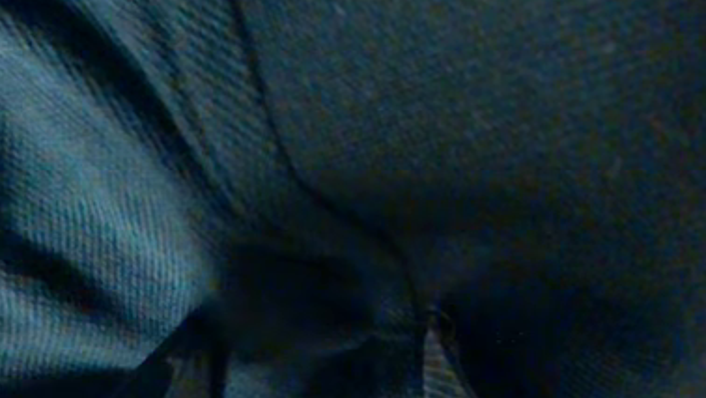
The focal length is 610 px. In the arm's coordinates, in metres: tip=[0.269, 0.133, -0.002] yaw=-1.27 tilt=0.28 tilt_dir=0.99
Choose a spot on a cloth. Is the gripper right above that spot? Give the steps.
Cloth: pixel (508, 36)
Spot straight below the gripper: (314, 367)
Offset right in the image ~ 0.025 m
Offset up in the image ~ 0.052 m
Image right, in the arm's axes = (cos(yaw), sin(yaw)) = (cos(-1.27), sin(-1.27)) = (0.296, -0.955)
Image up, in the arm's axes = (-sin(yaw), cos(yaw)) = (0.955, 0.296)
Move = offset right * image right + offset up * image up = 0.025 * (0.296, -0.955) + 0.052 * (0.955, 0.296) = (0.057, -0.008) m
Target = tip + move = (0.269, 0.133) + (0.057, -0.008) = (0.326, 0.125) m
Distance to move = sqrt(0.057**2 + (-0.008)**2) = 0.058 m
Lined up (within 0.02 m)? 0.058 >= 0.02, so no
